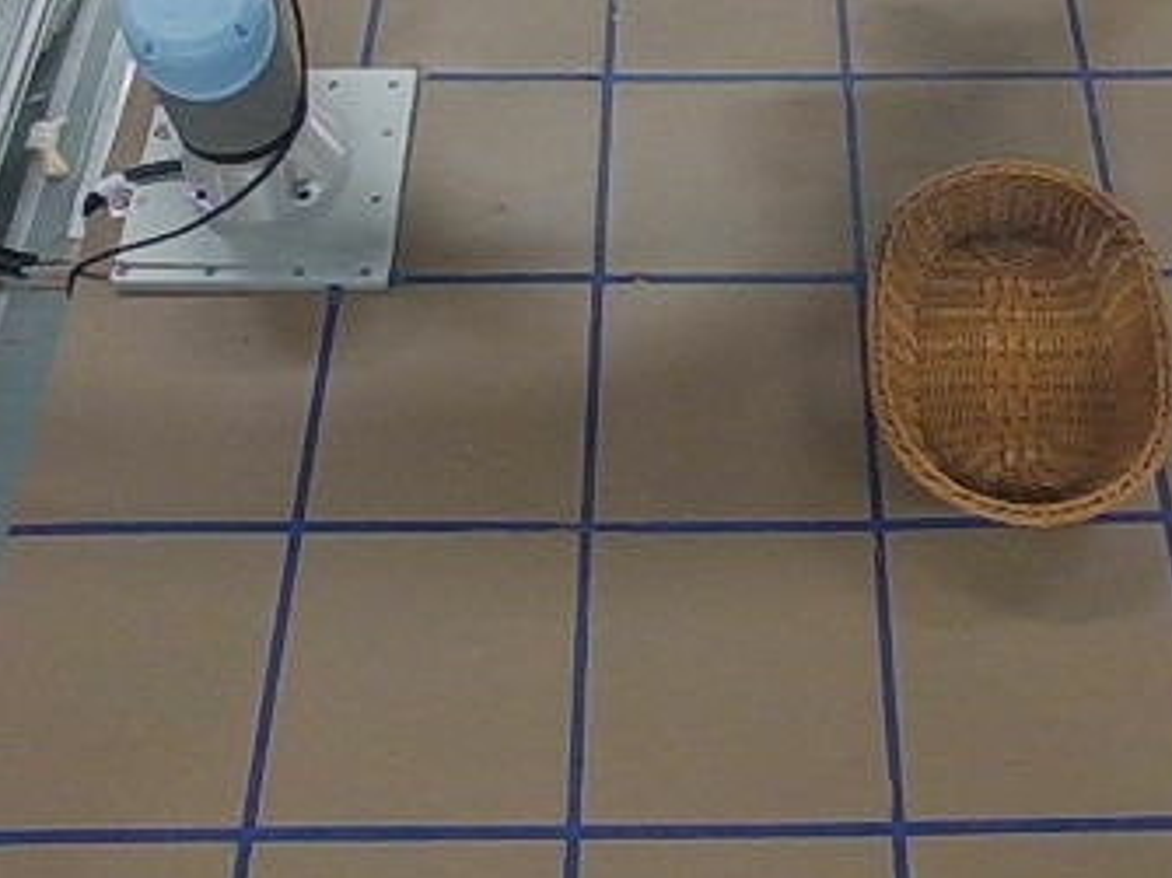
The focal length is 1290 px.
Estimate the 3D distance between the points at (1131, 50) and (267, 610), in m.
0.971
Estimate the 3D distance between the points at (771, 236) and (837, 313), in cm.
10.3
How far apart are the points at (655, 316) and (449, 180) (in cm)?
25.5
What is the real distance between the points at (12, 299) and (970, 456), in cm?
173.2
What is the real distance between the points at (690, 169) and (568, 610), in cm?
44.6
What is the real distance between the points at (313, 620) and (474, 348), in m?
0.269
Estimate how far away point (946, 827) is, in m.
0.945
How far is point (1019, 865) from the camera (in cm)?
93.1
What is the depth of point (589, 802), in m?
0.956
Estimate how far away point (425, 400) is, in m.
1.120
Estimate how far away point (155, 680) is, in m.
1.003
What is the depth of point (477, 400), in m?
1.122
